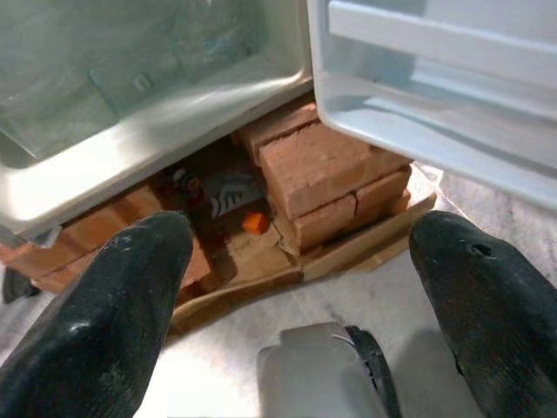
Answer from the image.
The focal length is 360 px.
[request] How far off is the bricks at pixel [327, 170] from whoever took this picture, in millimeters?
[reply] 446 millimeters
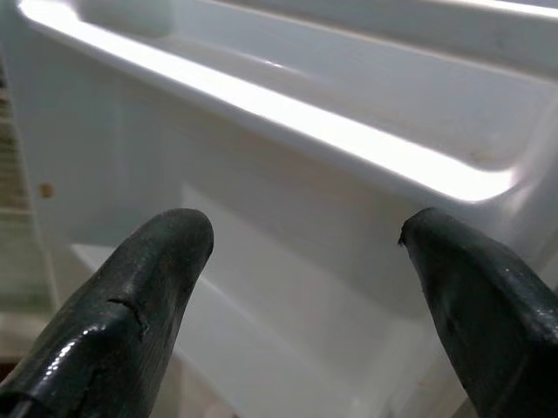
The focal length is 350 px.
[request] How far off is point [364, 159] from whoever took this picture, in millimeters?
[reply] 125 millimeters
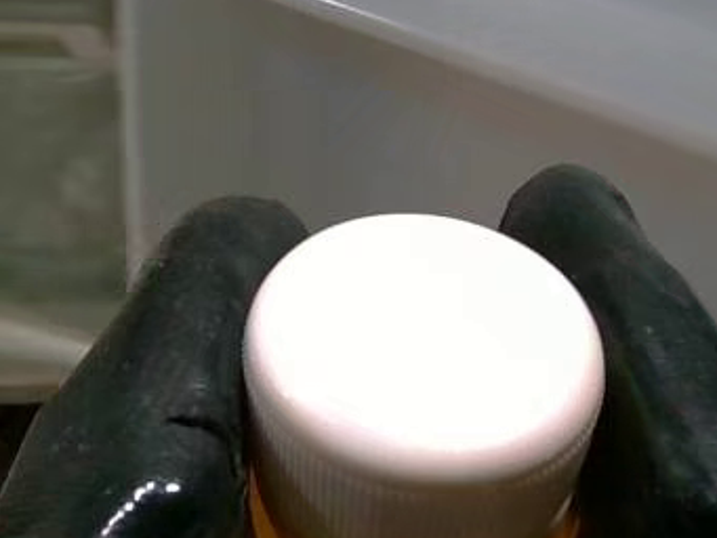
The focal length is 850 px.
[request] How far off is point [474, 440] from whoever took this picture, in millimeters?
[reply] 60 millimeters
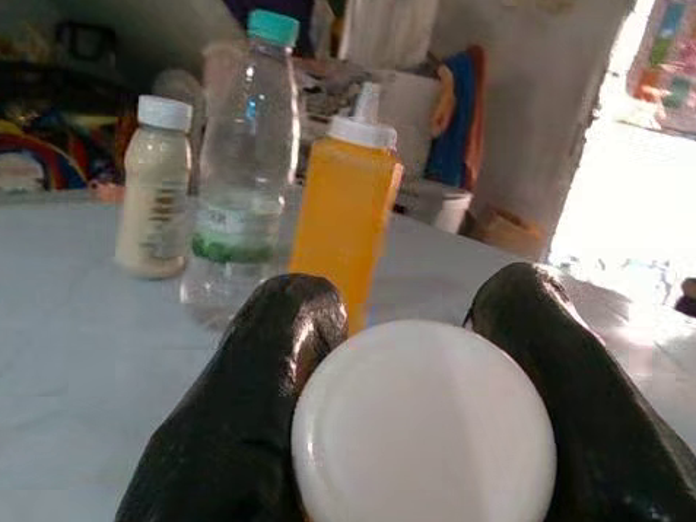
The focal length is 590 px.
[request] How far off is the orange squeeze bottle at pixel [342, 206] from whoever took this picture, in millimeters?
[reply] 321 millimeters
